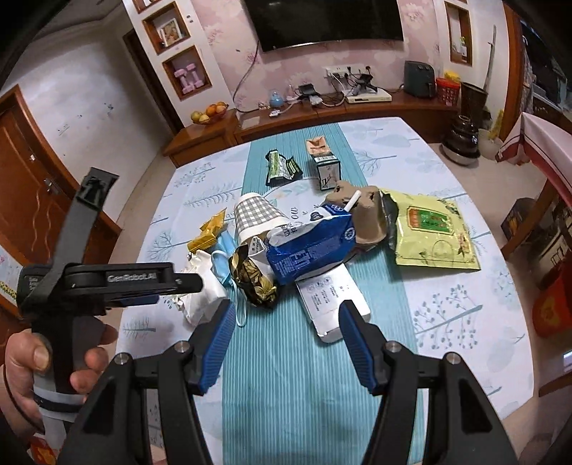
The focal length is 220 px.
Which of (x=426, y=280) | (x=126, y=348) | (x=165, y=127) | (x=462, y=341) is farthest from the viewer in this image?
(x=165, y=127)

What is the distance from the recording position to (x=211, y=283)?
0.738 ft

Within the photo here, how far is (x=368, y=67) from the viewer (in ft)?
3.919

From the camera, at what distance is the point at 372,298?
0.238 meters

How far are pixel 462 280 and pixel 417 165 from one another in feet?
0.775

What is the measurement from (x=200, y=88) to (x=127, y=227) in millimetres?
1452

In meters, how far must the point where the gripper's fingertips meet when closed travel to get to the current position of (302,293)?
0.113

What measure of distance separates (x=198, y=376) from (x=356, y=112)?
60.45 inches

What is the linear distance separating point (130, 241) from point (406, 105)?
8.042 feet

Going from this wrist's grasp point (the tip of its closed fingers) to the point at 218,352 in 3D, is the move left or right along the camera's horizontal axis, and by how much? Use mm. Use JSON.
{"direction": "left", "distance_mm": 31}

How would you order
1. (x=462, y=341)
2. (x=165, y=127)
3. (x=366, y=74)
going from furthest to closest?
(x=165, y=127) → (x=366, y=74) → (x=462, y=341)

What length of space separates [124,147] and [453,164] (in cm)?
323.3

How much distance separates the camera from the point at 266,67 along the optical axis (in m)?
1.219

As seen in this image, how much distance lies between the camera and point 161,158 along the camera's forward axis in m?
2.435

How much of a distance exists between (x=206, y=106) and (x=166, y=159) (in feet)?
4.637

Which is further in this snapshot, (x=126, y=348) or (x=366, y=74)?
(x=366, y=74)

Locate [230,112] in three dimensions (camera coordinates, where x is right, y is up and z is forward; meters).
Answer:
(-0.403, 0.950, 1.308)

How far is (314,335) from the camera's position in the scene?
232mm

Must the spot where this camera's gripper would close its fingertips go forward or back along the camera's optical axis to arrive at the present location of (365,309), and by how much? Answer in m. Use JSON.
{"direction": "forward", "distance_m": 0.083}

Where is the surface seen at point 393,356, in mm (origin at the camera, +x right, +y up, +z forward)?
(40, -41, 68)

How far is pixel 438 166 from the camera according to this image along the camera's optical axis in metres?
0.327

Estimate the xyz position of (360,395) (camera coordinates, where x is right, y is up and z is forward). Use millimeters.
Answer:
(76, -154, 181)

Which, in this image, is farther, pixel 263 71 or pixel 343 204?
pixel 263 71

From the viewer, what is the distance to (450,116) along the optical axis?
43.54 inches

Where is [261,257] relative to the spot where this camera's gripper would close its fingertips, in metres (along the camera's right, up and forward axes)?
(-0.028, 0.025, 0.107)

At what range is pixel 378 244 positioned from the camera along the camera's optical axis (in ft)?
0.901

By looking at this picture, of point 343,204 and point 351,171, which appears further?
point 351,171
